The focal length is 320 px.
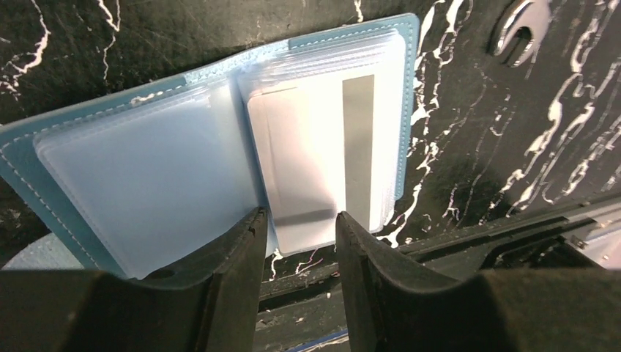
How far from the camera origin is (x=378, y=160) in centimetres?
14.3

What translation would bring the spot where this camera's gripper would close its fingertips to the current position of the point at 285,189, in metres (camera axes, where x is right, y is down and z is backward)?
(-0.006, -0.013, 0.011)

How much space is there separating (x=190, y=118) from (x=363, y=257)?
0.073m

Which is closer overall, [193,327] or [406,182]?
[193,327]

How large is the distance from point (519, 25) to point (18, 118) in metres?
0.221

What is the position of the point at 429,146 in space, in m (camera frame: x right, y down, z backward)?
(0.076, -0.020, -0.194)

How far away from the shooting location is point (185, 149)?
113 mm

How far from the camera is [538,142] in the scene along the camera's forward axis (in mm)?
247

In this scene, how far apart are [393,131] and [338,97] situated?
33mm

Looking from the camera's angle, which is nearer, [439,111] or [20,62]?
[20,62]

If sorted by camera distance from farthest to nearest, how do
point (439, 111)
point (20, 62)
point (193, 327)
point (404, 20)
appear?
point (439, 111)
point (404, 20)
point (20, 62)
point (193, 327)

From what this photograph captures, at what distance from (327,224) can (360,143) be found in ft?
0.150

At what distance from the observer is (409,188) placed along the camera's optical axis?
0.208m

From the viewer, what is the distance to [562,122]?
245mm

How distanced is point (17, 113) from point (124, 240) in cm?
5.4

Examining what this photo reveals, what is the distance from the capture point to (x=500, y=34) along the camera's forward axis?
0.532 feet

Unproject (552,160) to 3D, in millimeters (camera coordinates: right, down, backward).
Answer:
(216, -16, -273)

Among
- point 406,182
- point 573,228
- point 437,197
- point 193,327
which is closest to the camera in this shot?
point 193,327

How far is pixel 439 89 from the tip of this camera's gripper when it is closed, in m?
0.103

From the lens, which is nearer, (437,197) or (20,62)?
(20,62)

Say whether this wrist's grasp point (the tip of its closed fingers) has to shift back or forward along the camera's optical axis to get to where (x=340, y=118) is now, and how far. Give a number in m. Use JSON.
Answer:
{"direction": "back", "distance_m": 0.025}

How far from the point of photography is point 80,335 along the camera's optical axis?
0.103 ft

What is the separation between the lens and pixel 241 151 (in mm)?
125

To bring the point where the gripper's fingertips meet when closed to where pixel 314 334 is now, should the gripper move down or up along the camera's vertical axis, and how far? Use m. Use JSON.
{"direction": "down", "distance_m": 0.114}

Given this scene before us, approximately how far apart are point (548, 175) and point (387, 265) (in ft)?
0.945

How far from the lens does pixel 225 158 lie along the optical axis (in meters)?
0.122

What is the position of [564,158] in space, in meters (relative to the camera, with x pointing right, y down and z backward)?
(0.234, -0.018, -0.282)
